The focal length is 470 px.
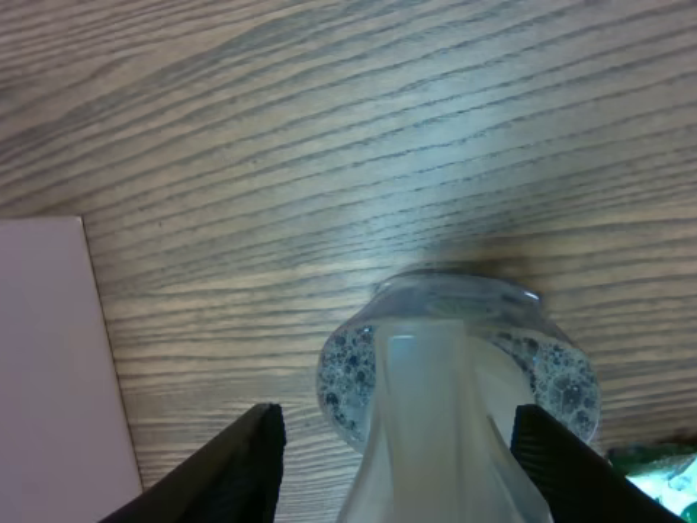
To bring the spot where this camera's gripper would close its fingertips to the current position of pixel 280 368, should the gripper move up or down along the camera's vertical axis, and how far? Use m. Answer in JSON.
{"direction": "down", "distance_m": 0.021}

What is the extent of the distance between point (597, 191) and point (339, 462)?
0.616 feet

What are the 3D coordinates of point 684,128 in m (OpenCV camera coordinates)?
(0.148, -0.058, 0.193)

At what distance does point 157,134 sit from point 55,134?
2.29 inches

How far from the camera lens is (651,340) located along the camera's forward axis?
20.8 cm

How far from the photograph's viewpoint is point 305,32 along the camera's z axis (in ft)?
0.734

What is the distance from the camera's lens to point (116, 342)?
27.0cm

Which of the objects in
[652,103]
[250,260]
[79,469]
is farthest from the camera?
[79,469]

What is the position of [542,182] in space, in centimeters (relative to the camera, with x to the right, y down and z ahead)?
(8.9, -3.6, 20.9)

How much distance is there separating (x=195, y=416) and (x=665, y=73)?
0.287 meters

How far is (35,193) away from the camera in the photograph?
268 millimetres

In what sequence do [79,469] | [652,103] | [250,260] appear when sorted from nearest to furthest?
1. [652,103]
2. [250,260]
3. [79,469]

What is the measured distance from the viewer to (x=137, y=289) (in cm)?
26.2

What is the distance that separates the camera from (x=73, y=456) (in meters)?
0.285

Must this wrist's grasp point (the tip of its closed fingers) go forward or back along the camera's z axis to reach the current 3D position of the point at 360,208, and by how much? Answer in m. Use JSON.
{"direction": "forward", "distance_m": 0.135}

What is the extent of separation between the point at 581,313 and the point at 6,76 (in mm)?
317

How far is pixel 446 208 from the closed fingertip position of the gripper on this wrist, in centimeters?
14.5

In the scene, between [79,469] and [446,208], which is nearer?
[446,208]

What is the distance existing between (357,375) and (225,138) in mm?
152

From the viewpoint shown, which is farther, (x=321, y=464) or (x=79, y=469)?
(x=79, y=469)

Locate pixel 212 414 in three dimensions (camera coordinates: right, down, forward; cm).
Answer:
(-7.3, 8.3, 26.4)

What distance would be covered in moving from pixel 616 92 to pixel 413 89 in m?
0.090

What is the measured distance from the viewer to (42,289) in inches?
10.66

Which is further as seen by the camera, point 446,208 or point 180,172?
point 180,172

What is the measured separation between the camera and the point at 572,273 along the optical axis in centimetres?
21.2

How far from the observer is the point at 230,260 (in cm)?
24.9

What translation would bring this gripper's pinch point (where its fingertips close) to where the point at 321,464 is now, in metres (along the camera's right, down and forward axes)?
(-0.022, 0.074, 0.159)
